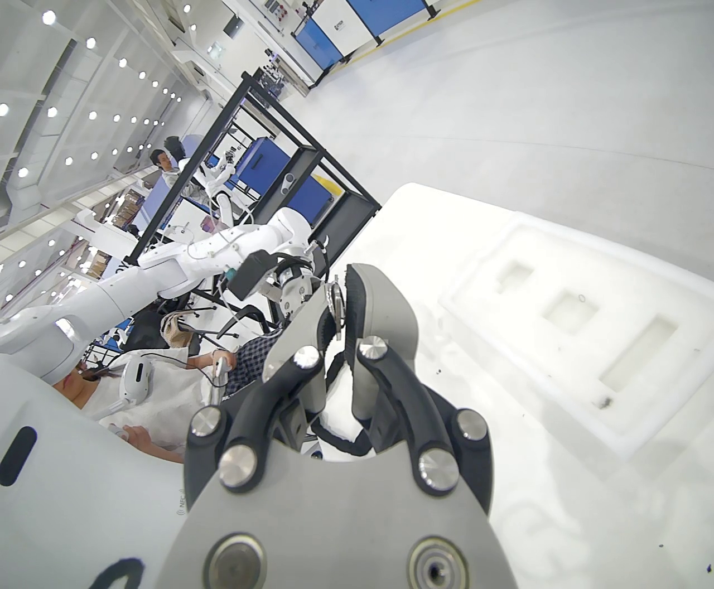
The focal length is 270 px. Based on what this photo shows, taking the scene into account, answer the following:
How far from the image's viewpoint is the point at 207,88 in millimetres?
5357

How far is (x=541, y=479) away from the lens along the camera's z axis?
29.7 cm

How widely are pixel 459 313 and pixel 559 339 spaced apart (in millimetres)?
142

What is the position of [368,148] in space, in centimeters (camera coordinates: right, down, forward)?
(18.9, -129.6, 254.0)

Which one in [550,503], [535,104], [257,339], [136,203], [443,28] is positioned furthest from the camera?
[136,203]

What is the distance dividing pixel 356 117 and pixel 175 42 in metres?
4.728

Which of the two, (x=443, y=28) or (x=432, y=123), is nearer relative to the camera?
(x=432, y=123)

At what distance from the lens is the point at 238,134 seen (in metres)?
3.547

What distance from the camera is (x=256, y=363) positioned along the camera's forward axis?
95.8cm

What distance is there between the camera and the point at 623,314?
0.973 feet

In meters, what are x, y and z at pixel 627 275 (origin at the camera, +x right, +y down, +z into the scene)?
(0.351, -0.010, 0.309)

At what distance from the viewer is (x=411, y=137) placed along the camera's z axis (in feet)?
6.907

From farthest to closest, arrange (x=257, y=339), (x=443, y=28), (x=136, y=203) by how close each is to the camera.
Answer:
(x=136, y=203)
(x=443, y=28)
(x=257, y=339)

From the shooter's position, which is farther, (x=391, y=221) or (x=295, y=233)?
(x=391, y=221)

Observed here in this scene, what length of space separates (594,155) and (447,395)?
127.7 centimetres

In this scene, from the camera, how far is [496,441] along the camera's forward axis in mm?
349

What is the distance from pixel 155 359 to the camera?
95.0 cm

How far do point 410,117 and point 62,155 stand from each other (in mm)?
5679

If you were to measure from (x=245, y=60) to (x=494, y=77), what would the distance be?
5529 mm

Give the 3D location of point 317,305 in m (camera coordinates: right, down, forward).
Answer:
(-0.014, 0.010, 0.112)

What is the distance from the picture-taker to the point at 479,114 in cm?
166.1

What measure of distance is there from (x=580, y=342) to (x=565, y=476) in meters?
0.158

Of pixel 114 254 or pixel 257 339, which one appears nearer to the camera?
pixel 257 339
